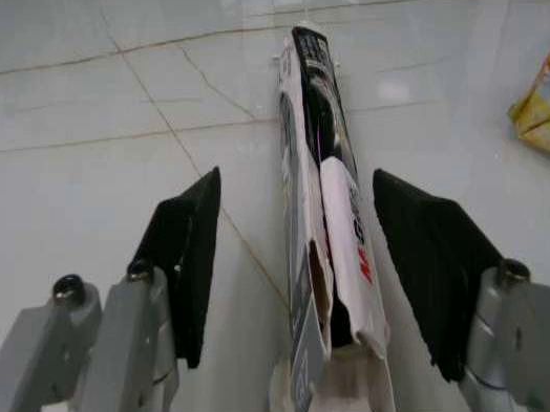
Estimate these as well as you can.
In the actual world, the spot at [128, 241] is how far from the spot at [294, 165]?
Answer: 74 mm
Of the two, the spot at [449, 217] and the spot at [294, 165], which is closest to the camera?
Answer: the spot at [449, 217]
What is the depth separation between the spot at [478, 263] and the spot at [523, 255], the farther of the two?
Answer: 44 mm
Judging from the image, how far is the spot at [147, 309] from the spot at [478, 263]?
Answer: 73 mm
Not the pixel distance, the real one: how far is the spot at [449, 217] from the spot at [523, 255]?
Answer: 53 mm
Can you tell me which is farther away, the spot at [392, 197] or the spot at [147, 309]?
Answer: the spot at [392, 197]
